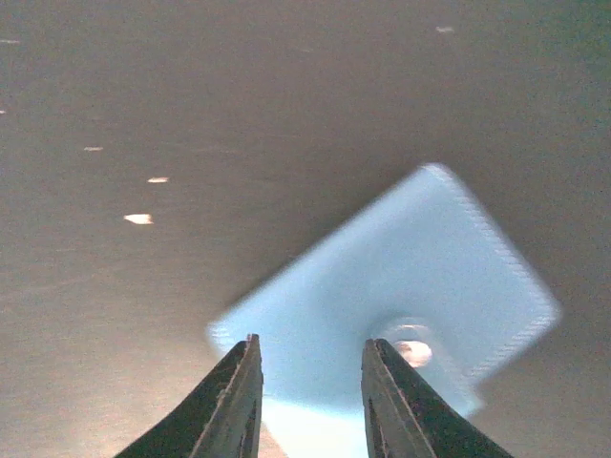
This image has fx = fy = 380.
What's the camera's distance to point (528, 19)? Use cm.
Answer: 16.4
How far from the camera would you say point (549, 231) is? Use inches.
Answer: 6.1
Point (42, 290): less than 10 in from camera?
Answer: Yes.
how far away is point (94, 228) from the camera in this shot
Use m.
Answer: 0.156
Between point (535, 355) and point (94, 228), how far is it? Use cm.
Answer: 18.9
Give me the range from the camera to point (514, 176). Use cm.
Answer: 15.7
